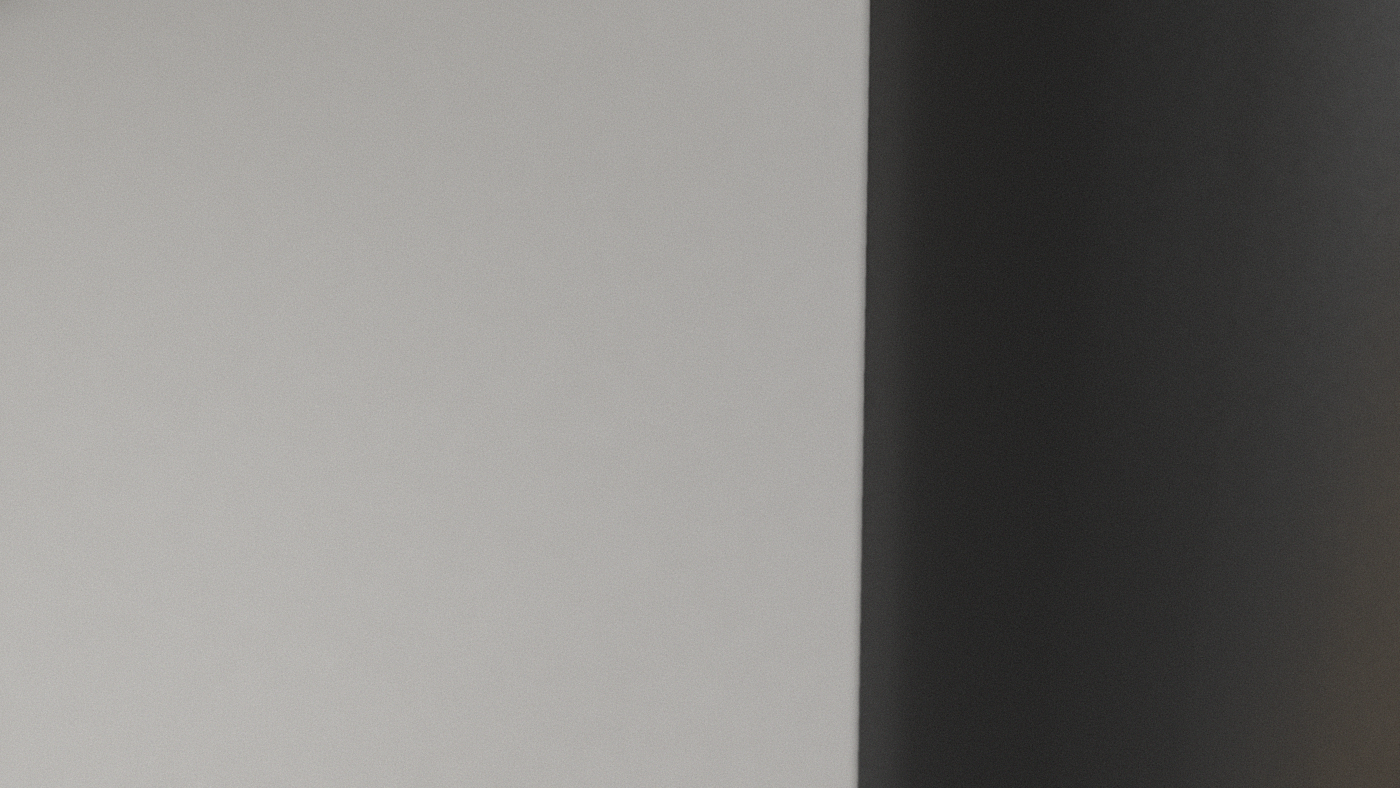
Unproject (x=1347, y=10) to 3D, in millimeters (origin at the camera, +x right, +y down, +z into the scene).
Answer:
(47, -28, 167)

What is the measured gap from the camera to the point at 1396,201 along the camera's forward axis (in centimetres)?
17.6

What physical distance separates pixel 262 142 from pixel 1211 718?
2608 mm

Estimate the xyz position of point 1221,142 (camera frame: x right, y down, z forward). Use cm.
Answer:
(3.9, -1.9, 17.3)

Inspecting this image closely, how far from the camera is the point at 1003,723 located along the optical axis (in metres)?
0.21

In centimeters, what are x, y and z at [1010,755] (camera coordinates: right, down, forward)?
(2.9, 3.4, 21.6)

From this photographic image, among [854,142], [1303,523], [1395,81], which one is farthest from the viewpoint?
[854,142]

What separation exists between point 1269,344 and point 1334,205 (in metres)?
0.01

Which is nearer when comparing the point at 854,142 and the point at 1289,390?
the point at 1289,390

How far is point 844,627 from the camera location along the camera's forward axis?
204.7cm

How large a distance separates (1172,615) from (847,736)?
175.9 cm

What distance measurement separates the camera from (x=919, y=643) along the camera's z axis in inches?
8.66

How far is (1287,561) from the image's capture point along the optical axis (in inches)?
7.68

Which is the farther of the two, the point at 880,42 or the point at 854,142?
the point at 854,142

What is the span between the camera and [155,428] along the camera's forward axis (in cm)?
227.3

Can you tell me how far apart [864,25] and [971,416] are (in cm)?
283.9

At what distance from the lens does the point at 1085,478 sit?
0.639 ft

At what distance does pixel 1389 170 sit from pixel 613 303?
2.29 metres

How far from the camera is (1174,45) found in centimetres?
17.1

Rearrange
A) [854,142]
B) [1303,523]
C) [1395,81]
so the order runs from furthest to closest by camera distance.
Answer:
[854,142]
[1303,523]
[1395,81]

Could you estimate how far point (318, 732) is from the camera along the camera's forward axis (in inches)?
76.09

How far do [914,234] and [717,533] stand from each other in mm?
1958
